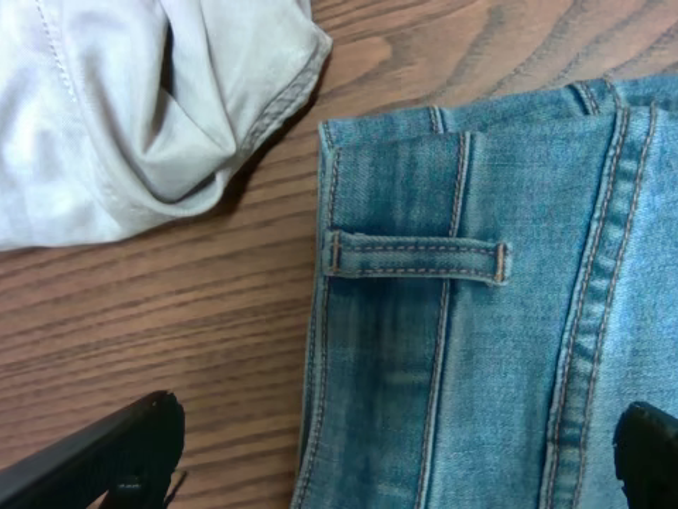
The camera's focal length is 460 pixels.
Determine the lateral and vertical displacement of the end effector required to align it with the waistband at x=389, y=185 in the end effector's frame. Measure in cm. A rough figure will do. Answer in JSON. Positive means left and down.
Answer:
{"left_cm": 0, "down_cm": -3}
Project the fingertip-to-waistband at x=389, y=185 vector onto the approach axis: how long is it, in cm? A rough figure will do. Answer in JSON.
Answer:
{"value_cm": 5}
